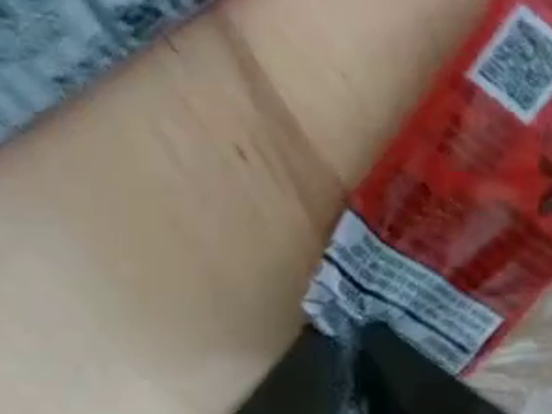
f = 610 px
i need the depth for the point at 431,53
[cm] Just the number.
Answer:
10.0
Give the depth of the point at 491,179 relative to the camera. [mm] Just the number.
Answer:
99
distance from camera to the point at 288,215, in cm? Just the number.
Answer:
10.3
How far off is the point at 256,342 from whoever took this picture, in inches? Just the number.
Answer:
4.3
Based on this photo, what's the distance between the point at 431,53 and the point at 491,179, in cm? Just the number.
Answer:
2.3
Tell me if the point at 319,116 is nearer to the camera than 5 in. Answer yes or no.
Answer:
yes
